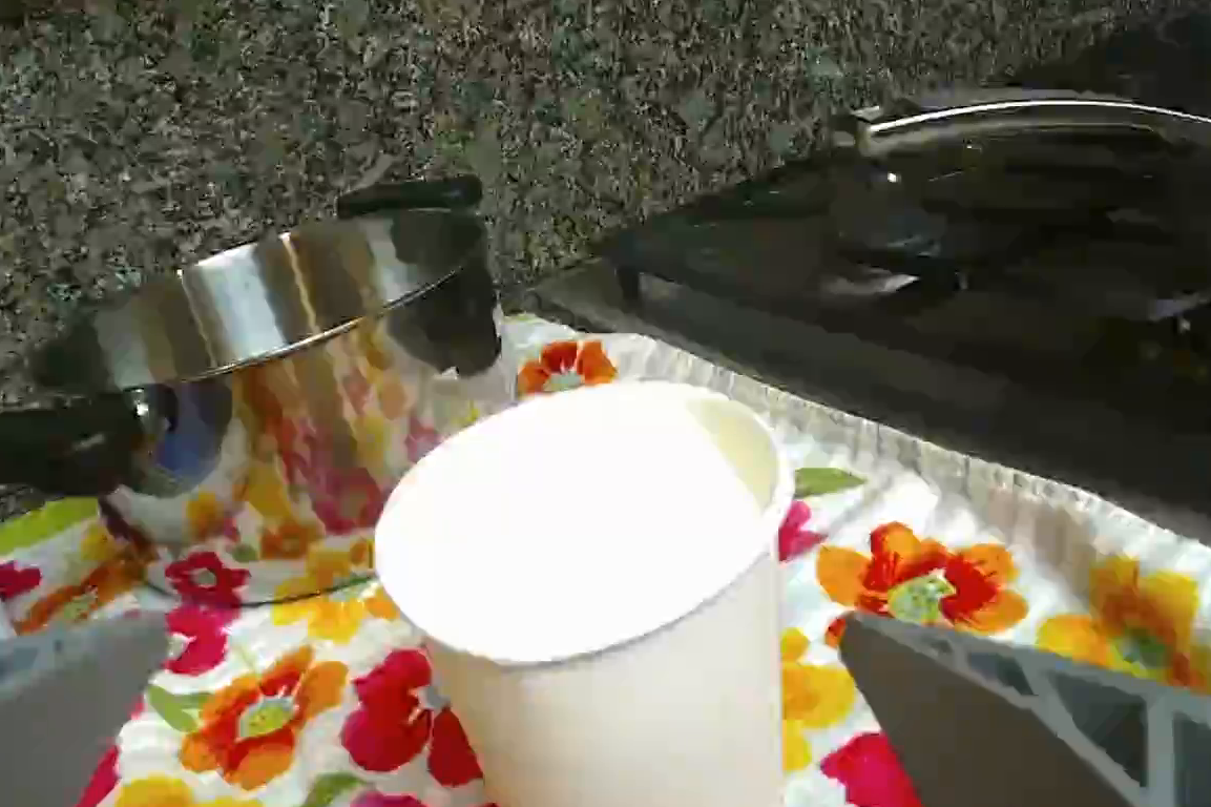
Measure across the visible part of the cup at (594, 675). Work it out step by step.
True span ≈ 6.5 cm
Edges: (433, 673), (779, 679)
Span in the image = sqrt((779 - 433)^2 + (679 - 673)^2) = 346 px
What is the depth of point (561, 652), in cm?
16.4
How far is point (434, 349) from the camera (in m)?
0.363
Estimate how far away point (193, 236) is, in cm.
60.0
